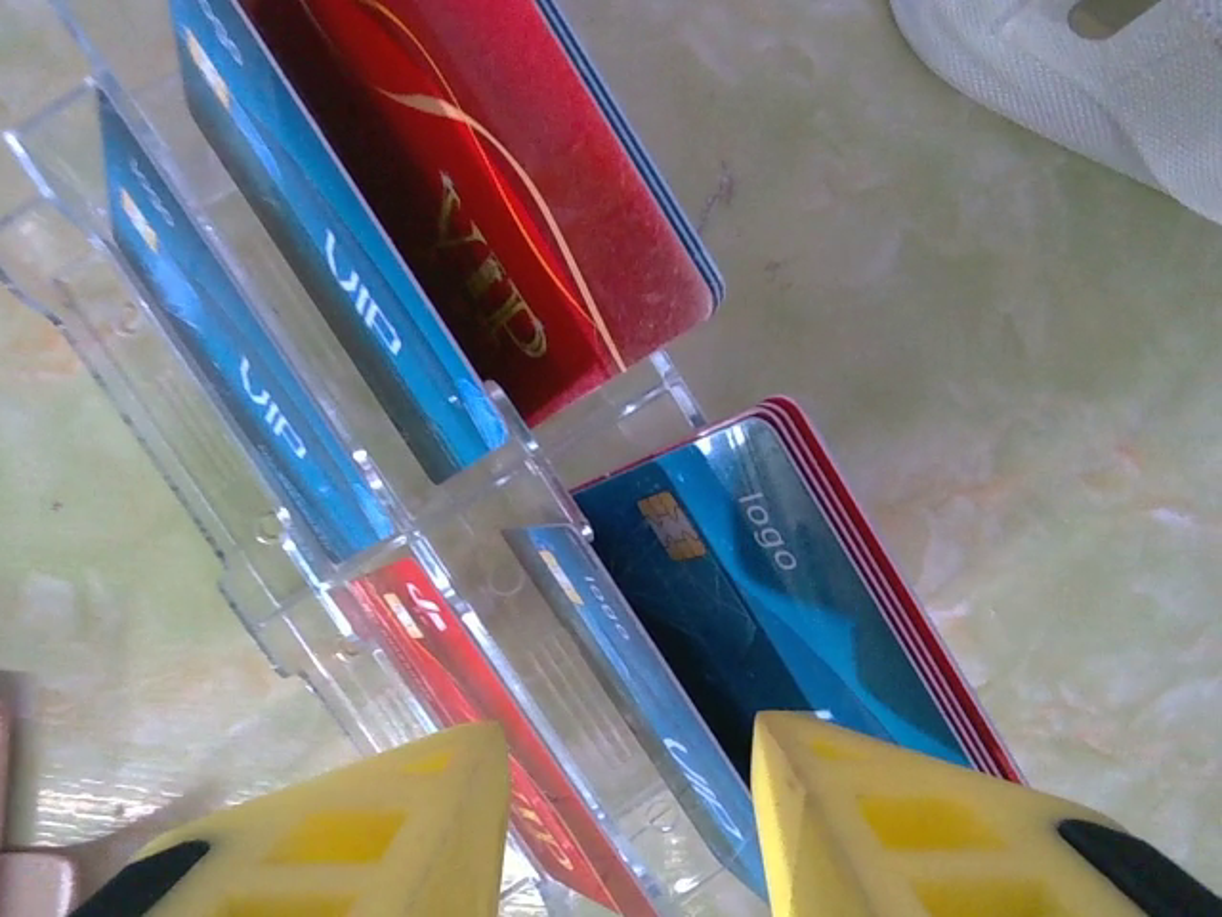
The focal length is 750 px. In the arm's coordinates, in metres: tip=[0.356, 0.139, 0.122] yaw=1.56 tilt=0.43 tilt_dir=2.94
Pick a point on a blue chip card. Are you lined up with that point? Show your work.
Blue chip card: pixel (812, 602)
Spot straight below the gripper: (592, 593)
Offset right in the image ≈ 0.024 m
Offset up in the image ≈ 0.017 m
Image right, in the arm's axes = (cos(yaw), sin(yaw)) = (cos(1.56), sin(1.56)) = (0.011, 1.000)
Image up, in the arm's axes = (-sin(yaw), cos(yaw)) = (-1.000, 0.011)
Move = offset right × image right + offset up × image up = 0.024 × (0.011, 1.000) + 0.017 × (-1.000, 0.011) = (-0.017, 0.024) m
Target = tip + move = (0.356, 0.139) + (-0.017, 0.024) = (0.339, 0.163) m
Length of the move = √((-0.017)² + 0.024²) = 0.029 m
Lined up (within 0.02 m)? 0.029 ≥ 0.02, so no
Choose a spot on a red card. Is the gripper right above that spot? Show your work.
Red card: pixel (501, 214)
Spot straight below the gripper: (592, 593)
Offset right in the image ≈ -0.016 m
Offset up in the image ≈ 0.071 m
Image right, in the arm's axes = (cos(yaw), sin(yaw)) = (cos(1.56), sin(1.56)) = (0.011, 1.000)
Image up, in the arm's axes = (-sin(yaw), cos(yaw)) = (-1.000, 0.011)
Move = offset right × image right + offset up × image up = -0.016 × (0.011, 1.000) + 0.071 × (-1.000, 0.011) = (-0.071, -0.015) m
Target = tip + move = (0.356, 0.139) + (-0.071, -0.015) = (0.285, 0.124) m
Length of the move = √((-0.071)² + (-0.015)²) = 0.073 m
Lined up (within 0.02 m)? 0.073 ≥ 0.02, so no
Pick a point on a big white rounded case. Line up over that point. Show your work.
Big white rounded case: pixel (1070, 77)
Spot straight below the gripper: (592, 593)
Offset right in the image ≈ 0.117 m
Offset up in the image ≈ 0.126 m
Image right, in the arm's axes = (cos(yaw), sin(yaw)) = (cos(1.56), sin(1.56)) = (0.011, 1.000)
Image up, in the arm's axes = (-sin(yaw), cos(yaw)) = (-1.000, 0.011)
Move = offset right × image right + offset up × image up = 0.117 × (0.011, 1.000) + 0.126 × (-1.000, 0.011) = (-0.125, 0.118) m
Target = tip + move = (0.356, 0.139) + (-0.125, 0.118) = (0.231, 0.257) m
Length of the move = √((-0.125)² + 0.118²) = 0.172 m
Lined up to begin with (within 0.02 m)? 0.172 ≥ 0.02, so no
